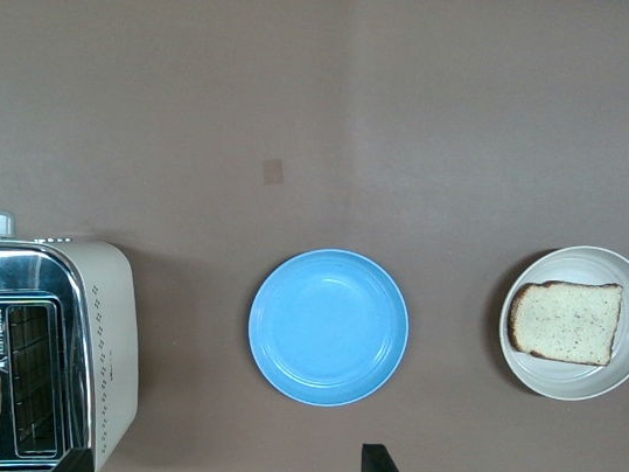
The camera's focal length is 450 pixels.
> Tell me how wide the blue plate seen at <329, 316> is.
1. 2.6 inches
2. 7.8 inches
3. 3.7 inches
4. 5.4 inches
2
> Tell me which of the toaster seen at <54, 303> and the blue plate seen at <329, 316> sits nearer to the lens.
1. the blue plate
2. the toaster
2
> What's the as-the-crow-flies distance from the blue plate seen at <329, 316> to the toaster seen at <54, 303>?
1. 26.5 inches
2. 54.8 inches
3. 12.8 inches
3
